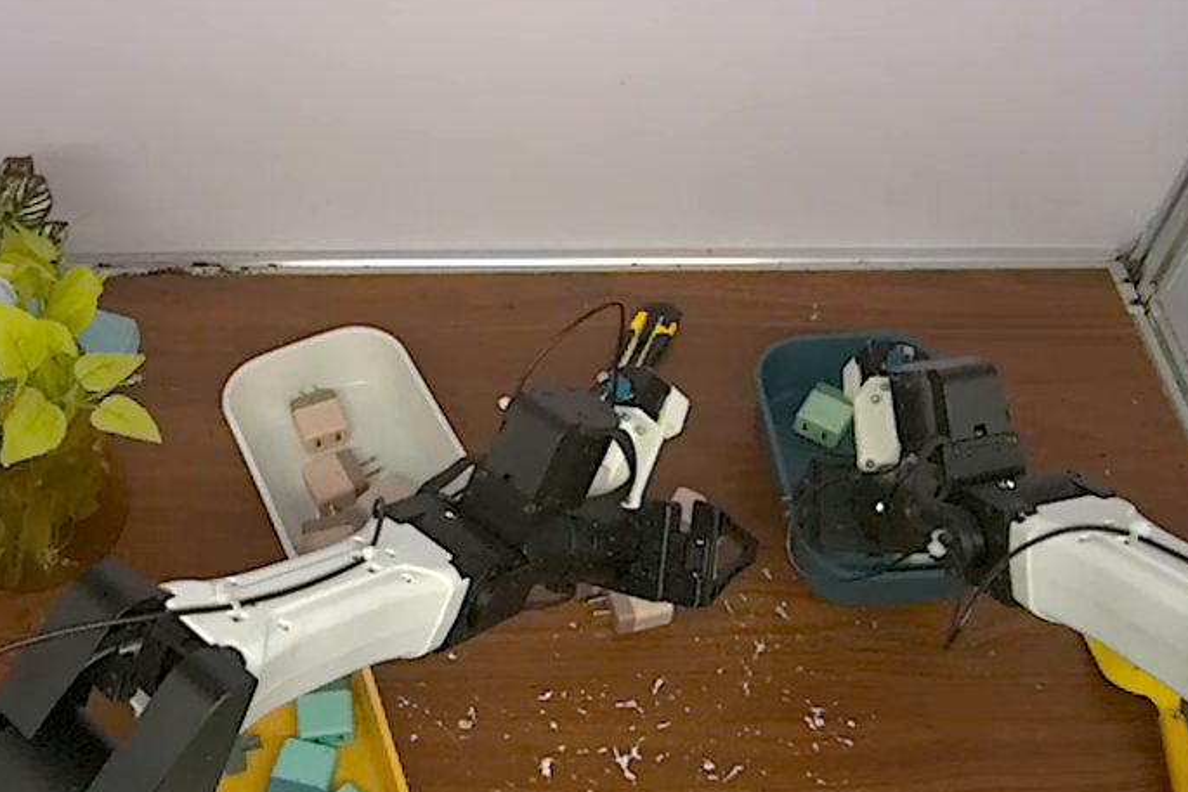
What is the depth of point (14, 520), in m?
1.003
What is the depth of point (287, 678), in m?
0.559
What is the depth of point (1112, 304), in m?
1.212
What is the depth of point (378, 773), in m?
0.878
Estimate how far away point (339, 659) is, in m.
0.595
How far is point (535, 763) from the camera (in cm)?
91.7
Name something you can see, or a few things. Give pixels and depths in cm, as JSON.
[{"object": "teal plug", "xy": [302, 773], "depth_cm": 88.7}]
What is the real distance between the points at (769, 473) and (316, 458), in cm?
37.7
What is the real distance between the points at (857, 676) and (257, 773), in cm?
45.1
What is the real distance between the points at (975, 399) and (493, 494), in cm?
28.9
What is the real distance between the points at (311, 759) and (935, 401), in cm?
49.0
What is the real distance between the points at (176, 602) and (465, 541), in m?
0.200
